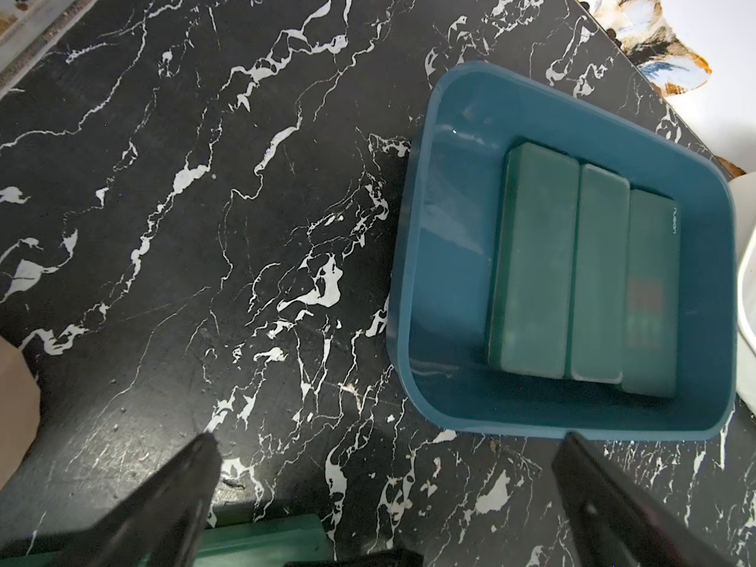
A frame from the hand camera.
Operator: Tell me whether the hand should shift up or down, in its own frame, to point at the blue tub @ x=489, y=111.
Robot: Up.
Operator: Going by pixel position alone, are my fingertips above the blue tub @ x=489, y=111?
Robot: Nope.
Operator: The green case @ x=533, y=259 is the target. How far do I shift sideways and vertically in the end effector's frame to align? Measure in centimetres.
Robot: 12.8cm right and 5.6cm down.
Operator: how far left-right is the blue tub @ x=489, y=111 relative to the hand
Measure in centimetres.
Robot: 8.4cm right.
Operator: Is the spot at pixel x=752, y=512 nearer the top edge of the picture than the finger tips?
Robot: Nope.
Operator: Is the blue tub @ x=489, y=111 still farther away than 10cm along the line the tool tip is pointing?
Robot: Yep.
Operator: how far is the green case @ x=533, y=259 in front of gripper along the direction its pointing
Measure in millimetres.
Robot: Approximately 213mm.
